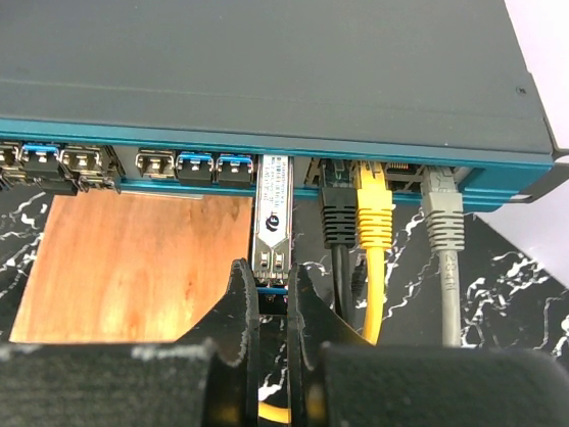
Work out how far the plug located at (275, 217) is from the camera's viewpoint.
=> 5.7 in or so.
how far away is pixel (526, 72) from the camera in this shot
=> Estimated at 6.7 in.
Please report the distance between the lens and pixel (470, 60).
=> It's about 6.7 in away.
